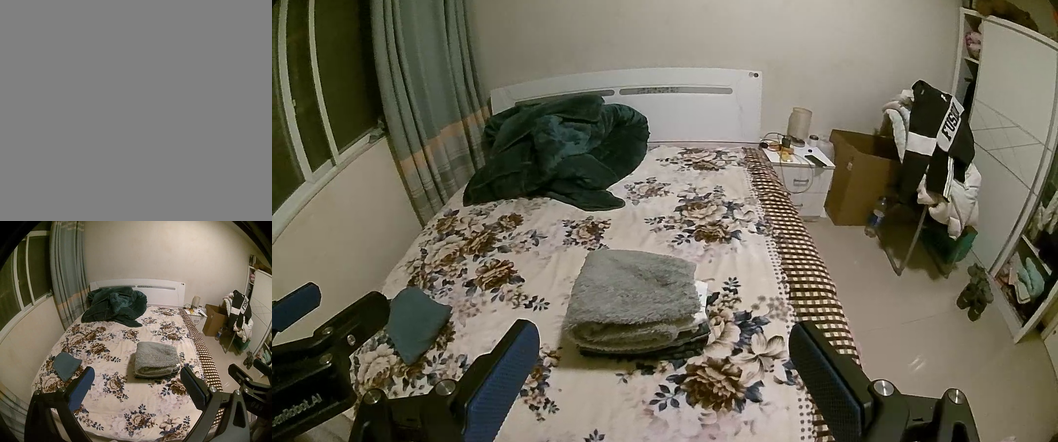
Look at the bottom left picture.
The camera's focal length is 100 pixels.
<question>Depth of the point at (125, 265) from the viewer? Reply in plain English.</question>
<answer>Around 141.2 cm.</answer>
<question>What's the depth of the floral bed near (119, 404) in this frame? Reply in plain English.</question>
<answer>54.1 cm, roughly.</answer>
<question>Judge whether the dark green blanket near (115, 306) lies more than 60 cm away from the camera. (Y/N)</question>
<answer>Y.</answer>
